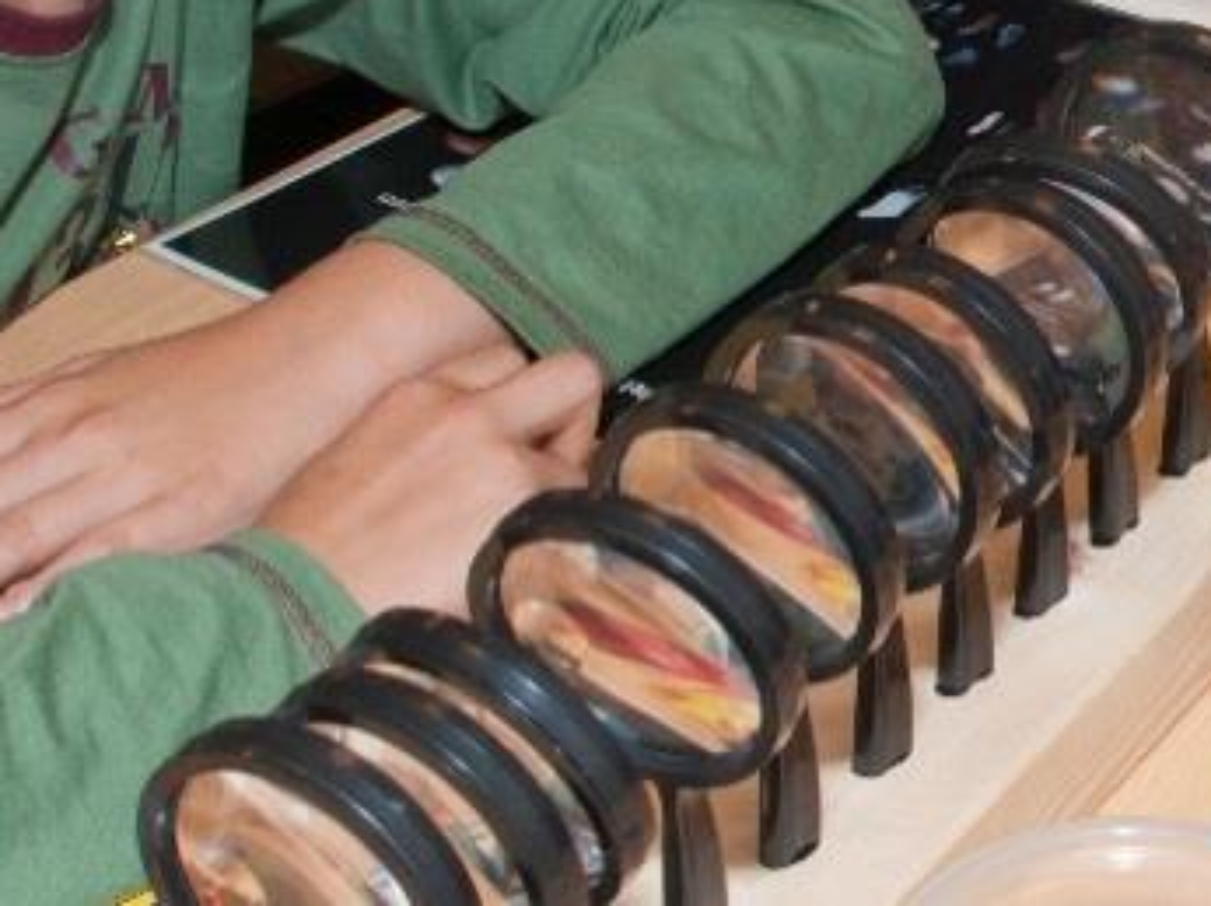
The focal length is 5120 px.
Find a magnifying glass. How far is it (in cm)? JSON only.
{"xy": [785, 550], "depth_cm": 150.0}
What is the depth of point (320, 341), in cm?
175.1
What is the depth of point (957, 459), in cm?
152.4
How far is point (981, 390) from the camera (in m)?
1.540
